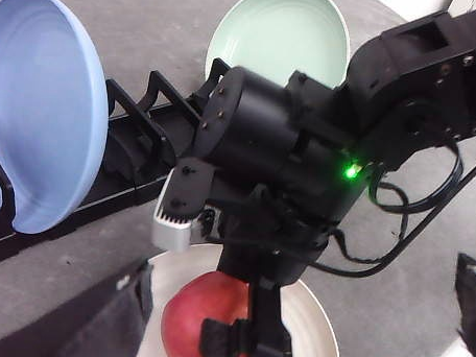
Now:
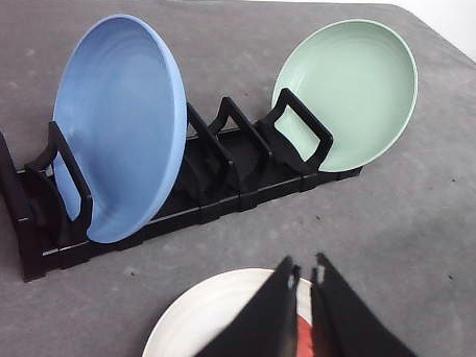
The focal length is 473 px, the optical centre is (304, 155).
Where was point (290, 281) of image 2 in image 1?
on the gripper
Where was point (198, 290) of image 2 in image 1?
hidden
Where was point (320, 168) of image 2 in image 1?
hidden
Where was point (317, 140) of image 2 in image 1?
hidden
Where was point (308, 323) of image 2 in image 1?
moved
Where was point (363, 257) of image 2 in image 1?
hidden
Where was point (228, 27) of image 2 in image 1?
out of view
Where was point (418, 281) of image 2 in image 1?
[362, 240]
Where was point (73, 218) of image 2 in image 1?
out of view
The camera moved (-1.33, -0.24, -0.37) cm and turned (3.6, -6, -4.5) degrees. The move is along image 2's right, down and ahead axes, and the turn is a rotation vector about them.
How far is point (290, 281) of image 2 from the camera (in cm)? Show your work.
In image 1: it moves with the camera, so can't triangulate
Depth by eye ≈ 11.0 cm
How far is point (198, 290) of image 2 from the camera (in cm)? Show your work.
In image 1: hidden, so can't triangulate
Depth by eye ≈ 41.4 cm
